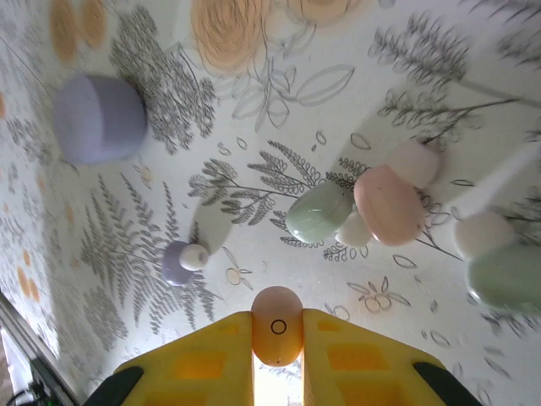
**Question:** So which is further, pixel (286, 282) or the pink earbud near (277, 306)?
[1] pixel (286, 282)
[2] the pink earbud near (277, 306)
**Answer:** [1] pixel (286, 282)

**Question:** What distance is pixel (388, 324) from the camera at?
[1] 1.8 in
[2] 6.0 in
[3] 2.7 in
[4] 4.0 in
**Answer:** [4] 4.0 in

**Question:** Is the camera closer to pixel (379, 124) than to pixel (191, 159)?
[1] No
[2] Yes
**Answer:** [2] Yes

